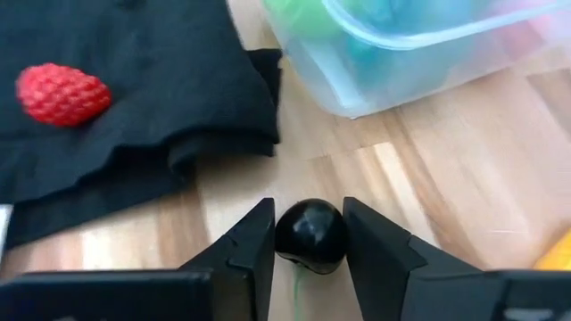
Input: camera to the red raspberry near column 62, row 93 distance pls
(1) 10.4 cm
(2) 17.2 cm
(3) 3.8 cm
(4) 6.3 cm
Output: (1) 10.4 cm
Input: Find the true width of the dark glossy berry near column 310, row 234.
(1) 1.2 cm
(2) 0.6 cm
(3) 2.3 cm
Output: (3) 2.3 cm
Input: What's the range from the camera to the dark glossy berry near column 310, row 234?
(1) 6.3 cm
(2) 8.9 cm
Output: (2) 8.9 cm
